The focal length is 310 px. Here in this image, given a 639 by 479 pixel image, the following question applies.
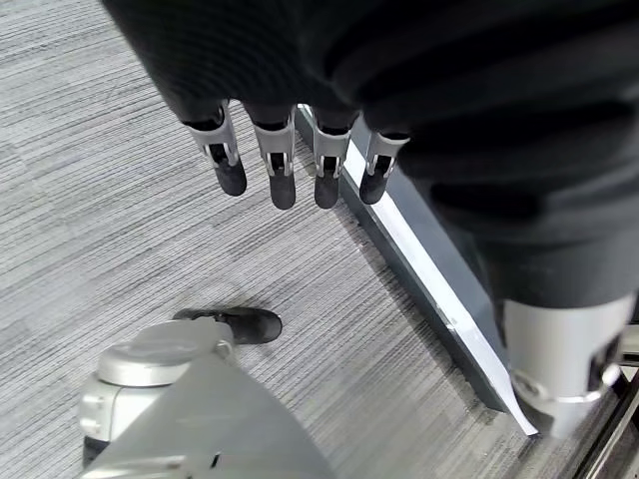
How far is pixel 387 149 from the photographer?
13.6 cm

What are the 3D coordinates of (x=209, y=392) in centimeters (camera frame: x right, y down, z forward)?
(-4.8, 5.6, 12.9)

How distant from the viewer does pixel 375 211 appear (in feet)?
1.554

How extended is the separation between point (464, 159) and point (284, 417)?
0.108 meters

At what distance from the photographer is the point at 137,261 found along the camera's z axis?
49.9cm

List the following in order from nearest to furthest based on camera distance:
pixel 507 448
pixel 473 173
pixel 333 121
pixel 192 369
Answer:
1. pixel 473 173
2. pixel 333 121
3. pixel 192 369
4. pixel 507 448

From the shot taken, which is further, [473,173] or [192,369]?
[192,369]

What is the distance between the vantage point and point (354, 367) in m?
0.567

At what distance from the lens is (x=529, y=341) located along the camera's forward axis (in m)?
0.081

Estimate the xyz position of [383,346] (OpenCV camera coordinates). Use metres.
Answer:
(0.108, 0.168, 0.588)

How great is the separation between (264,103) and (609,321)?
96 mm

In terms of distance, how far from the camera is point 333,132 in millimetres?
146

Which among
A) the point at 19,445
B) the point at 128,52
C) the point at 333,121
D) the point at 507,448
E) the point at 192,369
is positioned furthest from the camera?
the point at 507,448

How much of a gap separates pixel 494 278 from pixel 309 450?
8.0cm

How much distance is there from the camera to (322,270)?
0.580m

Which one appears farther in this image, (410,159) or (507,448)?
(507,448)

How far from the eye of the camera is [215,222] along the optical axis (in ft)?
1.774

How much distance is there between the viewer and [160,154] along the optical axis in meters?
0.534

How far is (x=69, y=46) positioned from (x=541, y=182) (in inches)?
29.35

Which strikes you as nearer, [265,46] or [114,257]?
[265,46]

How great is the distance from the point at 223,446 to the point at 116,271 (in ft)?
1.620

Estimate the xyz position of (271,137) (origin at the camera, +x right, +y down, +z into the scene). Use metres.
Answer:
(-0.026, -0.056, 0.145)

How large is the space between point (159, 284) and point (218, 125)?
1.492ft
